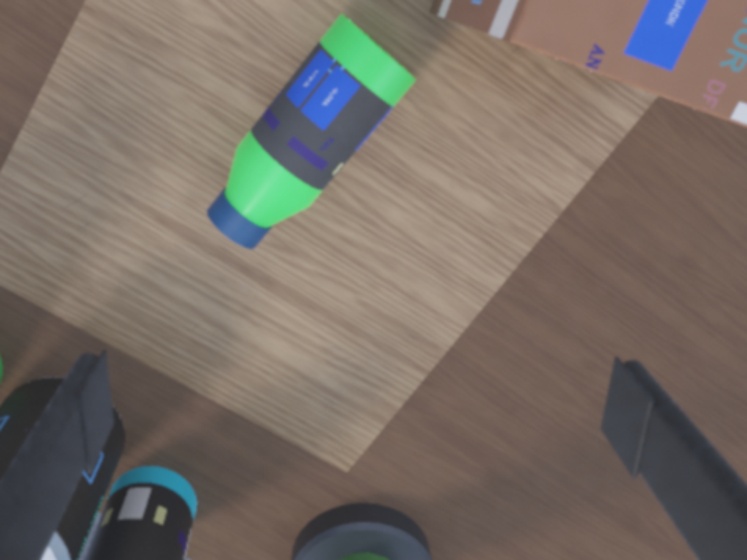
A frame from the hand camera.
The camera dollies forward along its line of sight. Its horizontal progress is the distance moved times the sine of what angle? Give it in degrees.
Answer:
23°
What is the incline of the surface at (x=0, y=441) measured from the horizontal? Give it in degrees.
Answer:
90°
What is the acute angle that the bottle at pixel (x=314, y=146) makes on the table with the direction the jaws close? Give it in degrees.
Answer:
52°
